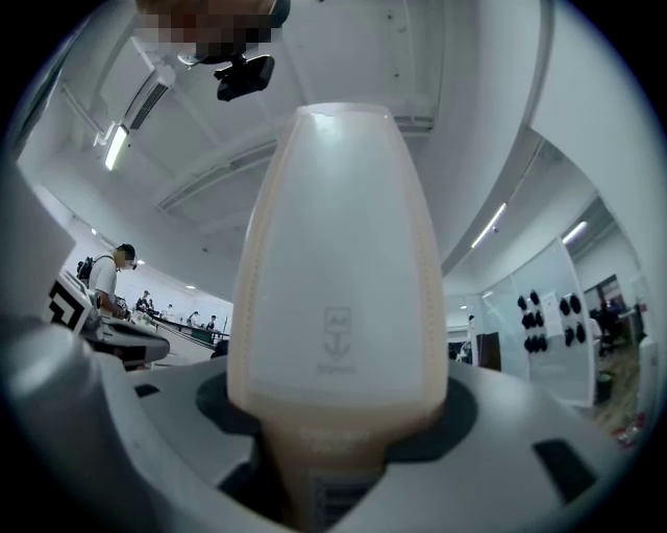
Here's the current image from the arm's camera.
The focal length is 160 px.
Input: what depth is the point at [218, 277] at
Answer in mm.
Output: 4320mm
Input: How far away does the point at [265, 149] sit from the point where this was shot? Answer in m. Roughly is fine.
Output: 1.76m
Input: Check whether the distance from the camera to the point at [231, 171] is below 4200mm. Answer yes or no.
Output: yes
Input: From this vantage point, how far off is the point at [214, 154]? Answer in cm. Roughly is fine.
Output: 168cm
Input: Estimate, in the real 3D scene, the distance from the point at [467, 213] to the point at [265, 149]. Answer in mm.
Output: 2541mm
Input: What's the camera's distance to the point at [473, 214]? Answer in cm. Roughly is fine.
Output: 108cm
